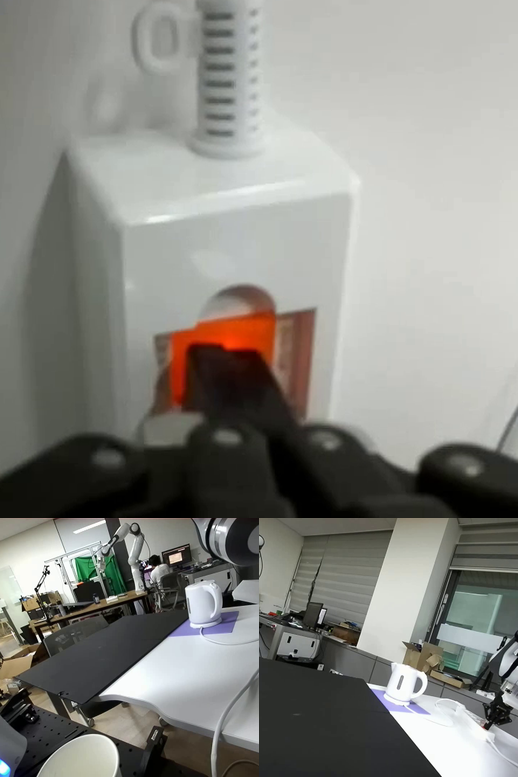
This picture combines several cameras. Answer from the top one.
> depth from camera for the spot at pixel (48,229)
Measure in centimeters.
~18.5 cm
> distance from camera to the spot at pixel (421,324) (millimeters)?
~238 mm
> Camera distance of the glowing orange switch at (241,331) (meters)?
~0.171 m
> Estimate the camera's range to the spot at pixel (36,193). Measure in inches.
~7.1 in
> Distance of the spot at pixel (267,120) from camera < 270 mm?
Yes
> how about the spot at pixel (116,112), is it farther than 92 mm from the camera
Yes
